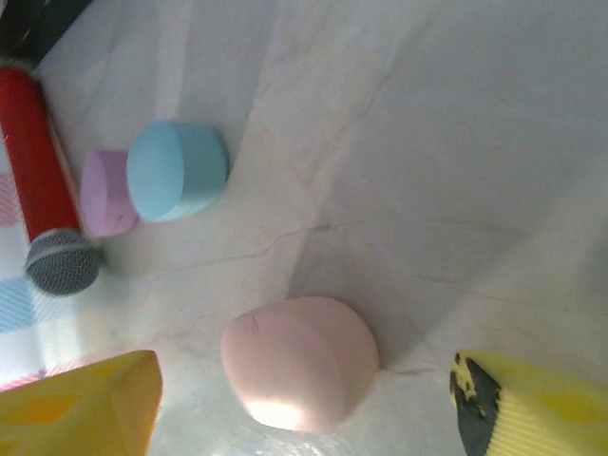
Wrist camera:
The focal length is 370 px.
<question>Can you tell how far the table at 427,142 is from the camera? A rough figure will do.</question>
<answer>0.10 m</answer>
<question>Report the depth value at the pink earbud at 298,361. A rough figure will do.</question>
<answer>0.11 m</answer>
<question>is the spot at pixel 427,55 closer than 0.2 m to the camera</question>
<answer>Yep</answer>
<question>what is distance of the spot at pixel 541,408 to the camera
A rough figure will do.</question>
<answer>0.06 m</answer>
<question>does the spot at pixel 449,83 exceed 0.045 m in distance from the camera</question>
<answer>Yep</answer>
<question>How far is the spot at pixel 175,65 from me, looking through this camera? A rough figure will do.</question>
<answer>0.18 m</answer>
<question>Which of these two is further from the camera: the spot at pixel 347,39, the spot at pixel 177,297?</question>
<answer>The spot at pixel 177,297</answer>
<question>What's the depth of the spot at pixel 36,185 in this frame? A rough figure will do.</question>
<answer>0.31 m</answer>
